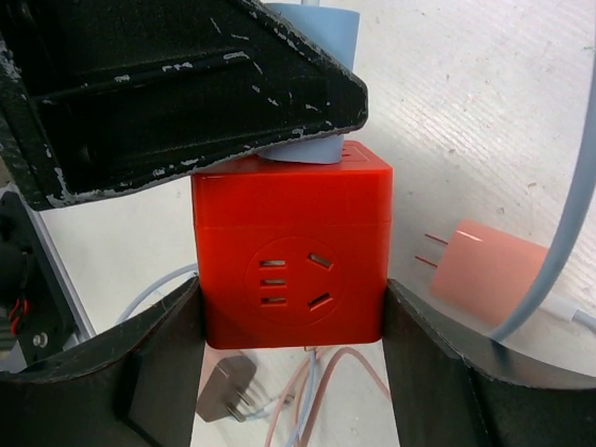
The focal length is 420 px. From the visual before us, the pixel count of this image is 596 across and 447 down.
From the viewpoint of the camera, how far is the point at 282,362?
0.261 metres

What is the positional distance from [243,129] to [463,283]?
13.2cm

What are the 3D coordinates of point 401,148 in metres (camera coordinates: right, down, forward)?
(0.060, -0.043, 0.244)

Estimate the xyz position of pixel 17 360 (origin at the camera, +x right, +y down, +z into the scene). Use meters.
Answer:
(-0.284, 0.138, 0.414)

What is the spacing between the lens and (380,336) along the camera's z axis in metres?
0.137

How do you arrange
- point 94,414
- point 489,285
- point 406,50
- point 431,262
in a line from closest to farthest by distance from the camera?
point 94,414
point 489,285
point 431,262
point 406,50

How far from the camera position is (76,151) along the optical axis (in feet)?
0.312

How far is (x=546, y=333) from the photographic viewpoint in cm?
19.2

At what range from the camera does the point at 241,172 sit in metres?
0.117

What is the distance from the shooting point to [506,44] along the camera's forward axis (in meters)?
0.224

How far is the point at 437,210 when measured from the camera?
0.746ft

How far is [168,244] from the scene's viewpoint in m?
0.331

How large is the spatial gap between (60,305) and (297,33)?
37.3cm

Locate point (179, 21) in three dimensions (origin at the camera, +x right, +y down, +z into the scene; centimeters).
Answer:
(-2.6, -4.5, 9.4)

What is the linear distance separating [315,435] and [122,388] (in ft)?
0.646

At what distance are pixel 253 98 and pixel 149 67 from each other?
25 millimetres

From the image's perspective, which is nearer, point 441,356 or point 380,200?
point 441,356

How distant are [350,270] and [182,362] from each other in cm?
5.5

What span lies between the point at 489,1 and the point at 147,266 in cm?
29.7

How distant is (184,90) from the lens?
0.100 m

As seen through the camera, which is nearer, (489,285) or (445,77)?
(489,285)

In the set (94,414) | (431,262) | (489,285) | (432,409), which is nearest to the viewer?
(94,414)

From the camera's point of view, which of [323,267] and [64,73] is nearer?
[64,73]
